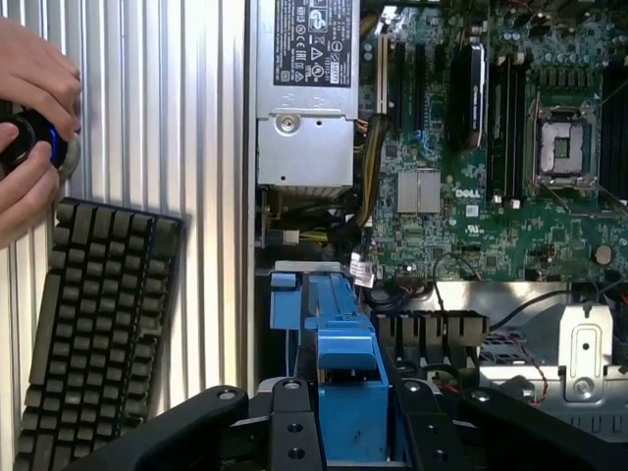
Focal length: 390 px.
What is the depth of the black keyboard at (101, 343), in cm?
39.0
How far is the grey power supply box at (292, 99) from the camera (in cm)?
25.4
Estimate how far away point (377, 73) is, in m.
0.388
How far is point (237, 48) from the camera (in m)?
0.415
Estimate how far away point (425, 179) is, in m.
0.397
